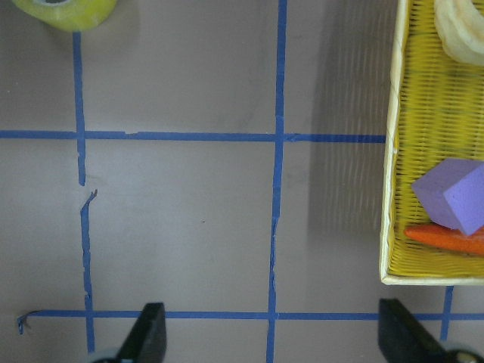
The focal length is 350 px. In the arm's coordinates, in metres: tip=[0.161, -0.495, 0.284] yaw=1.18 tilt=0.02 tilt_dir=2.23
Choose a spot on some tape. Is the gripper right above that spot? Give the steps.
Tape: at (69, 15)
Where the gripper would land: (251, 205)
Gap right in the image ≈ -0.190 m
Gap up in the image ≈ 0.219 m
Image right, in the arm's axes = (cos(yaw), sin(yaw)) = (cos(1.18), sin(1.18)) = (0.381, 0.925)
Image up, in the arm's axes = (-sin(yaw), cos(yaw)) = (-0.925, 0.381)
Move = gap right · image right + gap up · image up = -0.190 · (0.381, 0.925) + 0.219 · (-0.925, 0.381) = (-0.275, -0.092) m
Target = tip + move = (0.161, -0.495) + (-0.275, -0.092) = (-0.114, -0.587) m
Length of the move = √((-0.275)² + (-0.092)²) = 0.290 m
Lined up (within 0.02 m)? 0.290 ≥ 0.02, so no
